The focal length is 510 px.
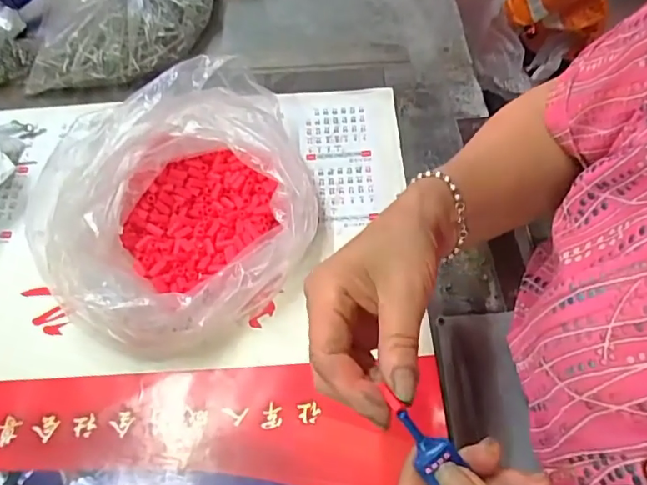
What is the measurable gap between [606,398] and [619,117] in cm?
15.6

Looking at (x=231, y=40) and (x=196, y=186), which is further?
(x=231, y=40)

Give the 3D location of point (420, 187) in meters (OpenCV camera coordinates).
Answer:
(0.063, -0.036, 0.332)

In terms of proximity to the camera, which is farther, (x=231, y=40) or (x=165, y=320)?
(x=231, y=40)

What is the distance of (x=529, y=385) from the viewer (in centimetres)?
32.7

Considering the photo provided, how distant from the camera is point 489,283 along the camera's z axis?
17.11 inches

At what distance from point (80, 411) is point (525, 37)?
1268 mm

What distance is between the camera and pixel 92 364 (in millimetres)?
401

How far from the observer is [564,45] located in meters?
1.19

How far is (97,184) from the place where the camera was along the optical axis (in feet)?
1.29

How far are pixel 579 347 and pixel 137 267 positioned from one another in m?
0.32

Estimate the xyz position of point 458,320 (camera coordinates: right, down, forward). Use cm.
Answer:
(10.6, 6.2, 40.7)

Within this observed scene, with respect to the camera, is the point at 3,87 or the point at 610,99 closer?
the point at 610,99

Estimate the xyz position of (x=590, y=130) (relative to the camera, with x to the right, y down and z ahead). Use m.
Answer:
(0.172, -0.072, 0.331)

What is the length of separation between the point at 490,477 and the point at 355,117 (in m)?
0.36

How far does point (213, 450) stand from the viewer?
1.211 ft

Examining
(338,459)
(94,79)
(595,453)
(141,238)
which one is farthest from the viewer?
(94,79)

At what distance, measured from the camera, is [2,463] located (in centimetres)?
36.2

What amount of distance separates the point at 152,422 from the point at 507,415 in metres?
0.26

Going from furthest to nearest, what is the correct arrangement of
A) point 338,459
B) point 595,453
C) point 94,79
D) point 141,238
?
point 94,79, point 141,238, point 338,459, point 595,453

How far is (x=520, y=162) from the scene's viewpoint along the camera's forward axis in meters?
0.37

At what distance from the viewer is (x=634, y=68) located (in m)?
0.28

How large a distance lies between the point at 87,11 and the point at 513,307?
0.50m
